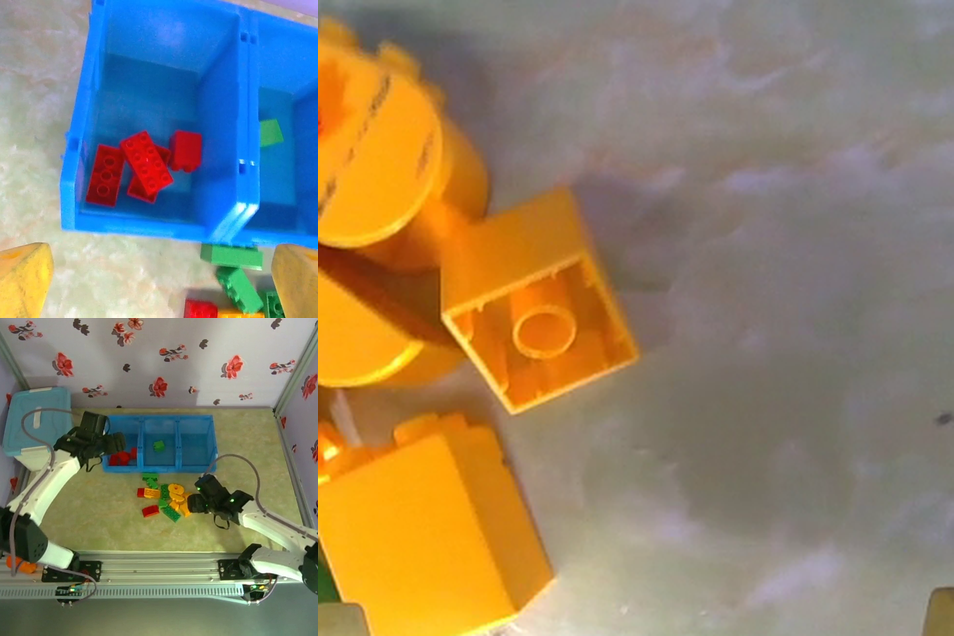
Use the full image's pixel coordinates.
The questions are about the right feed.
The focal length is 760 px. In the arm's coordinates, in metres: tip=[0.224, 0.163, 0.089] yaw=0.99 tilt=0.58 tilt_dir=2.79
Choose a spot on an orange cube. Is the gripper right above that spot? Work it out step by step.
Orange cube: at (423, 539)
Going straight down, the gripper lands at: (697, 542)
Offset right in the picture: about -0.050 m
Offset up in the picture: about 0.005 m
Picture right, in the arm's axes = (cos(yaw), sin(yaw)) = (cos(0.99), sin(0.99)) = (0.549, 0.836)
Picture up, in the arm's axes = (-sin(yaw), cos(yaw)) = (-0.836, 0.549)
Move = offset right * picture right + offset up * picture up = -0.050 * (0.549, 0.836) + 0.005 * (-0.836, 0.549) = (-0.032, -0.039) m
New position = tip + move = (0.224, 0.163) + (-0.032, -0.039) = (0.192, 0.124) m
Length of the move = sqrt((-0.032)^2 + (-0.039)^2) = 0.050 m
Lined up (within 0.02 m)? 0.050 >= 0.02, so no
